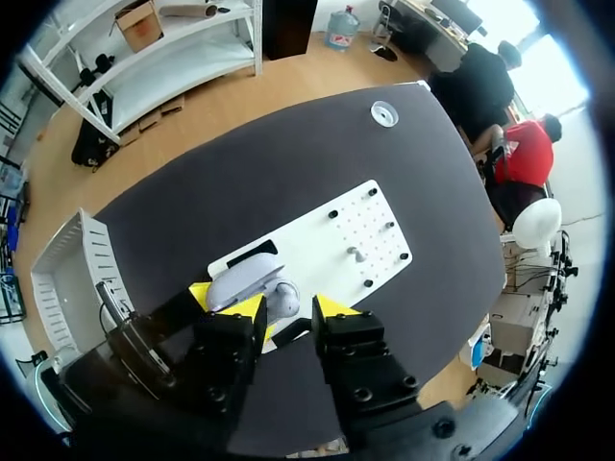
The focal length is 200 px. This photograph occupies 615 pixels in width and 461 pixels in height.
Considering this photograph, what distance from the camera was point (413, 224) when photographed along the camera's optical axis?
0.33 meters

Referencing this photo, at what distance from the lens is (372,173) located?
327mm

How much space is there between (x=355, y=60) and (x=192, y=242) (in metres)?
1.92

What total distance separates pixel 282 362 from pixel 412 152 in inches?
18.01

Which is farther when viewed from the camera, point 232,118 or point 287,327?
point 232,118

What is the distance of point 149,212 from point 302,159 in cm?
26.9

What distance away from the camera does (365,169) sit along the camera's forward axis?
327 millimetres

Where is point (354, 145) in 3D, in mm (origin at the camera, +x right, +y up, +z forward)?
(103, 139, 330)

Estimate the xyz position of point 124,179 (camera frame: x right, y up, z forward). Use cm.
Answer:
(-112.6, 29.7, 96.2)

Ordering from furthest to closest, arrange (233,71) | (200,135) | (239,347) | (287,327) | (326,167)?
1. (233,71)
2. (200,135)
3. (326,167)
4. (287,327)
5. (239,347)

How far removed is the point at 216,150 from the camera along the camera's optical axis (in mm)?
301

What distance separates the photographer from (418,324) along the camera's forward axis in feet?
1.00

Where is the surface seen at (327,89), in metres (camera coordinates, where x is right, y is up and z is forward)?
(0.226, 0.957, 1.208)

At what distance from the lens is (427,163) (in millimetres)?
350

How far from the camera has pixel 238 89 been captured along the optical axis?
3.704 feet

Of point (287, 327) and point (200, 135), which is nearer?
point (287, 327)

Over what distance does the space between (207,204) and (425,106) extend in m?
0.55

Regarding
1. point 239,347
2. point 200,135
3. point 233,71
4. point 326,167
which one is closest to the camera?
point 239,347

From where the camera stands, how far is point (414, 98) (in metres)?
0.38

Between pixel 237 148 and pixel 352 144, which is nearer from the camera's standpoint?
pixel 237 148

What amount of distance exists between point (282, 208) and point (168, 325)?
0.23 meters

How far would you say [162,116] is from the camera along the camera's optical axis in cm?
104.1

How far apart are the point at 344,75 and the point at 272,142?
146.5 centimetres
